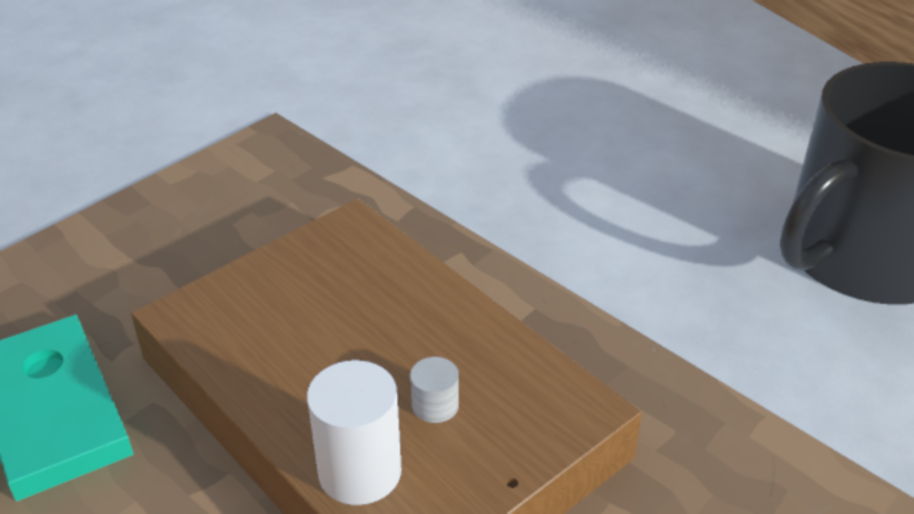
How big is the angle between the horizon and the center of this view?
41 degrees
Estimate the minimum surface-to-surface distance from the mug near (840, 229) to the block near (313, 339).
12 cm
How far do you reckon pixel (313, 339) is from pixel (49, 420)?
12 cm
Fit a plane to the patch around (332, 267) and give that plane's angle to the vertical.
90 degrees
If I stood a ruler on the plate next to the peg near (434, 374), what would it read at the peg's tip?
2 cm
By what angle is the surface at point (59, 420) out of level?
0 degrees
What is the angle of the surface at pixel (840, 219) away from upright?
0 degrees
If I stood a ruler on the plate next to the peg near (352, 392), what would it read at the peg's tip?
4 cm
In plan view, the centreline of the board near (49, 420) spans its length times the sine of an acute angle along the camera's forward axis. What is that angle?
60 degrees
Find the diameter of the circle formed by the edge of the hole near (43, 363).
2 cm
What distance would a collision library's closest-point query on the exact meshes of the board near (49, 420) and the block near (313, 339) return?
2 cm
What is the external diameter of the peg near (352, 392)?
3 cm
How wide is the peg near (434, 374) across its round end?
2 cm
